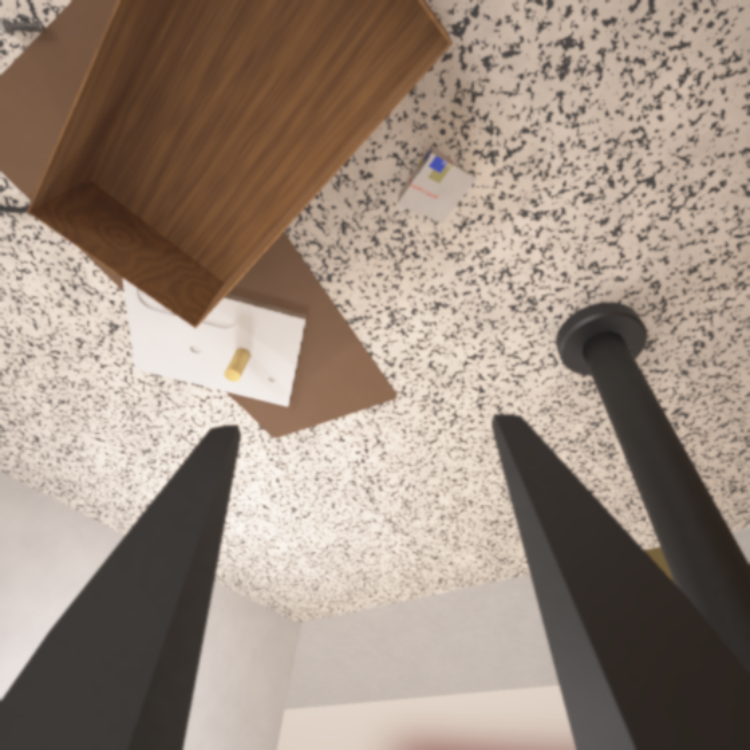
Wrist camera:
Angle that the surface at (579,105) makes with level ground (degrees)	0
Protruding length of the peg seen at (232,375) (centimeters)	4.1
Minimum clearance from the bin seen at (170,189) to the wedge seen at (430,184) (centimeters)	5.1
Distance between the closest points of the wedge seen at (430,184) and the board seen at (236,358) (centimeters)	17.5
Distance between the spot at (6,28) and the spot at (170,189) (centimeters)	15.3
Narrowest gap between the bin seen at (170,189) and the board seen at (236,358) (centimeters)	1.2
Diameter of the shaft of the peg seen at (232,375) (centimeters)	2.0
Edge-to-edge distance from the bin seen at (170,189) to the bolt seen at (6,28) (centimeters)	6.5
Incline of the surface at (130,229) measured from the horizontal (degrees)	90
